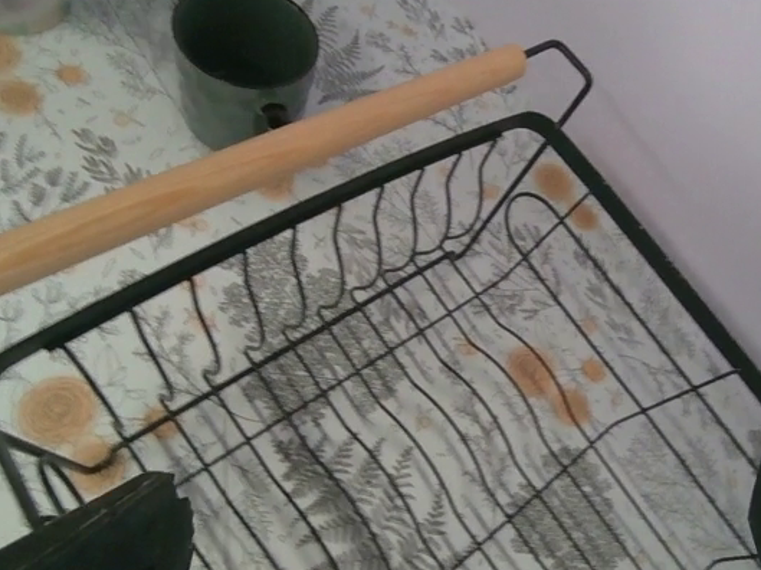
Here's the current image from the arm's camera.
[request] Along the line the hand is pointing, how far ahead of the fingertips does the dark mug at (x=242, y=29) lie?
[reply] 0.396 meters
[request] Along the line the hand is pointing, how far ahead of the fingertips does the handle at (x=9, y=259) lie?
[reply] 0.101 meters
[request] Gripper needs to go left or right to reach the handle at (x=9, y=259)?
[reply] left
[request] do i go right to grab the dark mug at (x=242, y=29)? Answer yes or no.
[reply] no
